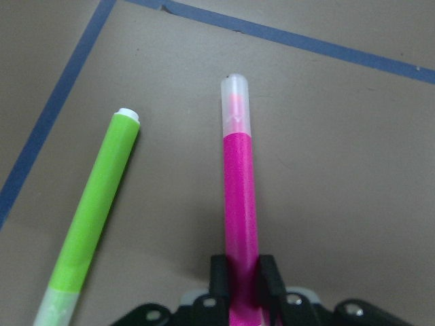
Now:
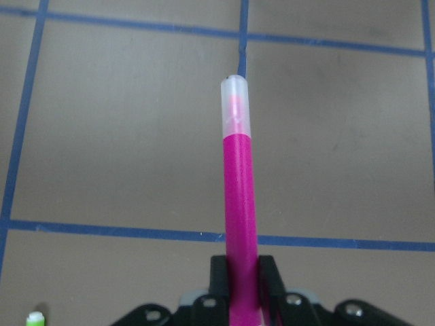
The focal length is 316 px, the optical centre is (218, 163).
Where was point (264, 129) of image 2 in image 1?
out of view
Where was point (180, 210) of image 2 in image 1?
[383, 32]
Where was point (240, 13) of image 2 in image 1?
out of view
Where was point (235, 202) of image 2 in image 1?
moved
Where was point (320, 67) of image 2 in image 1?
out of view
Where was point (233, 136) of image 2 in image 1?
moved
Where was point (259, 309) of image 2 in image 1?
on the gripper
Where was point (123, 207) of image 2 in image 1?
[292, 9]
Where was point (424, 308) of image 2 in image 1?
out of view
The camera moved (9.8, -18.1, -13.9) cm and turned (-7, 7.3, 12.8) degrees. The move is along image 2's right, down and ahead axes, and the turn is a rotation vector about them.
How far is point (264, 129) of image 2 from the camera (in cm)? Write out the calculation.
Same point in image 1: out of view, so can't triangulate
Depth by eye ≈ 36.6 cm
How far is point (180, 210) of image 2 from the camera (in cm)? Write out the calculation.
Same point in image 1: (383, 32)
Lens distortion: small
Corrected for the turn = (383, 32) rotated by (7, -7.3, -12.8) degrees = (307, -38)
Shift in y = -38 - 210 = -248 px
Pixels from centre = -38 - 163 = -201 px
Depth = (focal length · move down - pixels from centre · move ahead) / shift = (316 · (-18.1) - (-201) · (-13.9)) / (-248) = (-5719.6 - 2793.9) / (-248) = -8513.5 / (-248) = 34.3 cm
